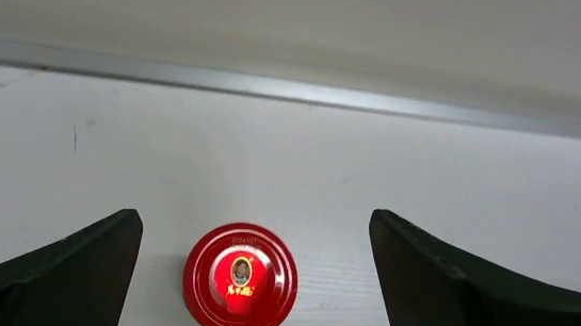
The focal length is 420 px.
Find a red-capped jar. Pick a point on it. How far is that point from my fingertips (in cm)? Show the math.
Where the fingertips would meet: at (253, 219), depth ≈ 14.9 cm
Red-capped jar: at (240, 269), depth ≈ 23.5 cm
Forward = object depth - fingertip depth = 23.5 - 14.9 = 8.6 cm
Right of the fingertips ≈ -1.0 cm
Down from the fingertips ≈ 3.8 cm
Straight-line distance = √(forward² + right² + down²) = √(8.6² + (-1.0)² + 3.8²) = 9.5 cm
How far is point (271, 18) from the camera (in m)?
0.36
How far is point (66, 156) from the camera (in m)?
0.37
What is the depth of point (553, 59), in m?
0.39
